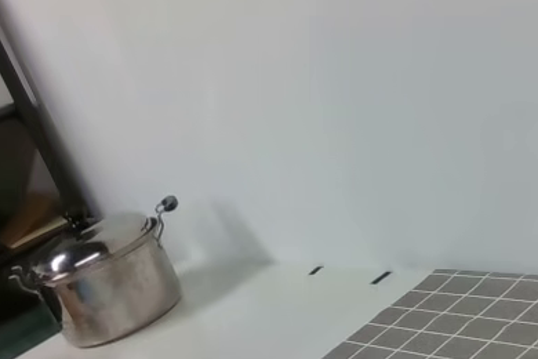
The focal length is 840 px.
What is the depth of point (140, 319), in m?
1.264
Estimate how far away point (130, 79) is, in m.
1.367
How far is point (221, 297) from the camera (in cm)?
125.2
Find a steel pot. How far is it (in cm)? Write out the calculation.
Pixel: (111, 276)
Edges: (90, 227), (129, 333)
Size in pixels = √((129 − 90)² + (333 − 227)²) = 113 px
Physical size ≈ 17.7 cm
Distance from the camera = focal length × physical size ÷ size in pixels = 840 × 17.7 ÷ 113 = 131.6 cm
